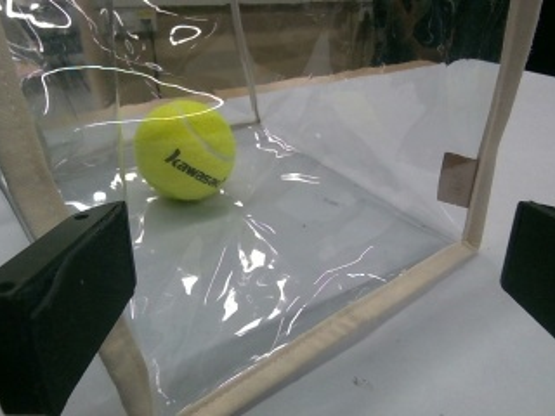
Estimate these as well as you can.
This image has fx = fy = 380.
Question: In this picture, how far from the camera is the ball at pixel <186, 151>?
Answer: About 23.2 centimeters

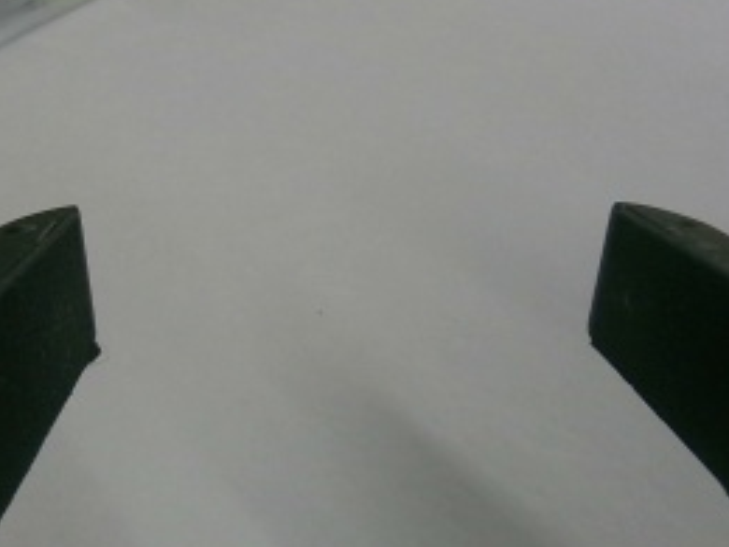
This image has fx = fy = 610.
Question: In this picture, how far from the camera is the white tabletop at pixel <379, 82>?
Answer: About 24.3 centimeters

